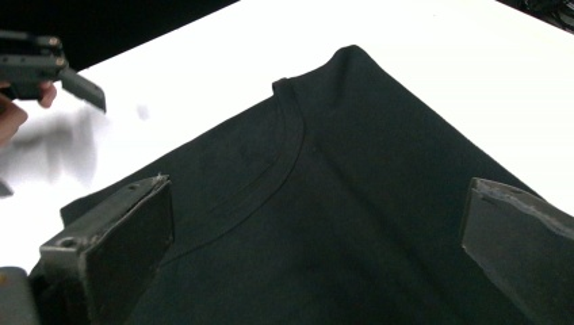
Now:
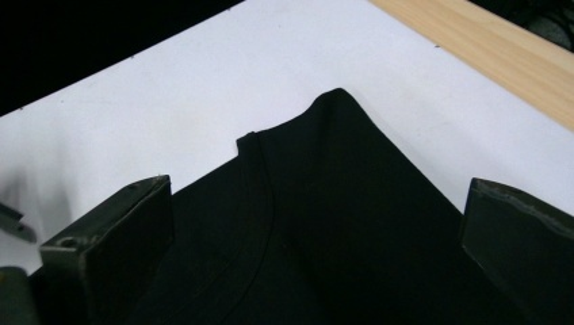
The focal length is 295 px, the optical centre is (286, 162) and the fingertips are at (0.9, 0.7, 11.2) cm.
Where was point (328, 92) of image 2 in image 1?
[344, 48]
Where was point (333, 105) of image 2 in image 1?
[349, 59]
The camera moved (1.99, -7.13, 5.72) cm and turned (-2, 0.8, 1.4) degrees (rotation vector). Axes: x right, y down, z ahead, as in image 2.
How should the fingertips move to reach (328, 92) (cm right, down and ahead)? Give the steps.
Match in image 1: (344, 48)
Lens distortion: small
Without the rotation = (344, 48) rotated by (2, -0.8, -1.4) degrees = (338, 35)
Shift in y = 35 − 92 = -57 px
Pixels from centre = 35 − 162 = -127 px
Depth = (focal length × move down − pixels from centre × move ahead) / shift = (295 × (-7.13) − (-127) × 5.72) / (-57) = (-2103.35 − (-726.44)) / (-57) = -1376.91 / (-57) = 24.2 cm
Right of the camera = (x − centre x) × depth / focal length = (328 − 286) × 24.2 / 295 = 3.4 cm
Down from the camera = (y − centre y) × depth / focal length = (92 − 162) × 24.2 / 295 = -5.7 cm
From the fingertips = (right, down, depth) − fingertips = (3.4, -5.7, 24.2) − (0.9, 0.7, 11.2) = (2.5, -6.4, 13.0) cm
Would closing now pinch that exact spot? no
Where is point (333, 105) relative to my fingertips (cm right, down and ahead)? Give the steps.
Match in image 1: (349, 59)
Lens distortion: small
Without the rotation = (349, 59) rotated by (2, -0.8, -1.4) degrees = (343, 46)
Shift in y = 46 − 105 = -59 px
Pixels from centre = 46 − 162 = -116 px
Depth = (focal length × move down − pixels from centre × move ahead) / shift = (295 × (-7.13) − (-116) × 5.72) / (-59) = (-2103.35 − (-663.52)) / (-59) = -1439.83 / (-59) = 24.4 cm
Right of the camera = (x − centre x) × depth / focal length = (333 − 286) × 24.4 / 295 = 3.9 cm
Down from the camera = (y − centre y) × depth / focal length = (105 − 162) × 24.4 / 295 = -4.7 cm
From the fingertips = (right, down, depth) − fingertips = (3.9, -4.7, 24.4) − (0.9, 0.7, 11.2) = (3.0, -5.4, 13.2) cm
Would closing now pinch that exact spot? no
